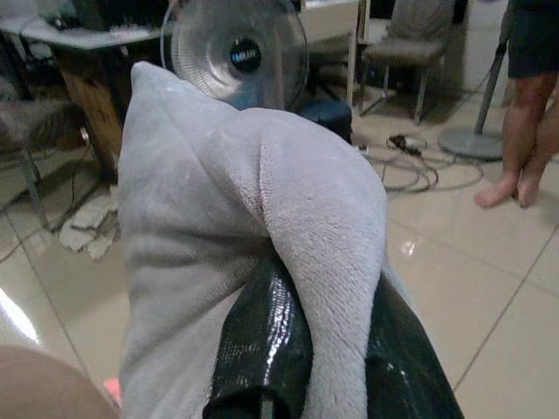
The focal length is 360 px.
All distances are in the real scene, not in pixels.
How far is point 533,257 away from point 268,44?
1.03m

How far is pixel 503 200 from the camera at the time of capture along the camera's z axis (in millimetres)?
1347

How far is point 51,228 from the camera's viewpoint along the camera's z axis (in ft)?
4.36

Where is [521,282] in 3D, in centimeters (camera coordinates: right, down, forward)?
(69.6, 21.1, 103.7)

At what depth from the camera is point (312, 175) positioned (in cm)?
8.0

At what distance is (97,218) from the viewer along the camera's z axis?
4.102 ft

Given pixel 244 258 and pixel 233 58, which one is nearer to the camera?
pixel 244 258

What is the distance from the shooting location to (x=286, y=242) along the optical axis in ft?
0.22

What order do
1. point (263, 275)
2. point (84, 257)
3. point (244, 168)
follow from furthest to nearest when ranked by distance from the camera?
point (84, 257)
point (244, 168)
point (263, 275)

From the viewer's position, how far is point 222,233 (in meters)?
0.10

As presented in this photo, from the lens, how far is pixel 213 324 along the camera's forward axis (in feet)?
0.34

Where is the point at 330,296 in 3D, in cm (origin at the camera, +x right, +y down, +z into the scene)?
(0.8, 1.5, 6.0)

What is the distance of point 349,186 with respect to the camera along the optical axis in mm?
80

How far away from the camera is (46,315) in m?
1.02

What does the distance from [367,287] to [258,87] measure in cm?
104.4

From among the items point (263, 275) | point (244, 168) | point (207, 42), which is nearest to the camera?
point (263, 275)

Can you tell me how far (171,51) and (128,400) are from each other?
95.3 centimetres

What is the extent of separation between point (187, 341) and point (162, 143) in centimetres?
7.6

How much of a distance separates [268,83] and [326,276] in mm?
1055

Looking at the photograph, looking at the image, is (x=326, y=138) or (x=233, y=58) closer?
(x=326, y=138)

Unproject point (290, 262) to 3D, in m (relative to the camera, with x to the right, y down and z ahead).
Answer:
(0.001, 0.010, 0.067)

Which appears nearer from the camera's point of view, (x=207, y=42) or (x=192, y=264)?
(x=192, y=264)

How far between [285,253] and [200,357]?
0.05 meters
